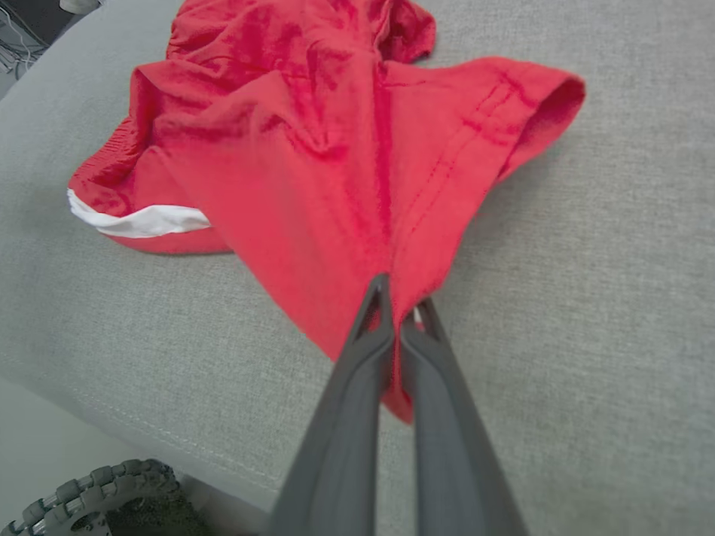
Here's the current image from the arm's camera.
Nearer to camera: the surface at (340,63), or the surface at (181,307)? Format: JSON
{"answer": "surface at (340,63)"}
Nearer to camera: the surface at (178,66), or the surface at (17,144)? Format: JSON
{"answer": "surface at (178,66)"}
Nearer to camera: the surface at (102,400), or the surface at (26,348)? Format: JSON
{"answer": "surface at (102,400)"}
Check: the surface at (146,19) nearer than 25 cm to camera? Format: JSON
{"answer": false}
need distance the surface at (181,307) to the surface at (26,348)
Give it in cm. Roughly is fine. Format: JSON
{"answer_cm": 13}
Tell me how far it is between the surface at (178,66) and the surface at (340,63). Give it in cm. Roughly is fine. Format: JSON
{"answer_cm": 11}
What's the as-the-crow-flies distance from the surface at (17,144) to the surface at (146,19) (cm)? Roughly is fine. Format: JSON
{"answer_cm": 18}
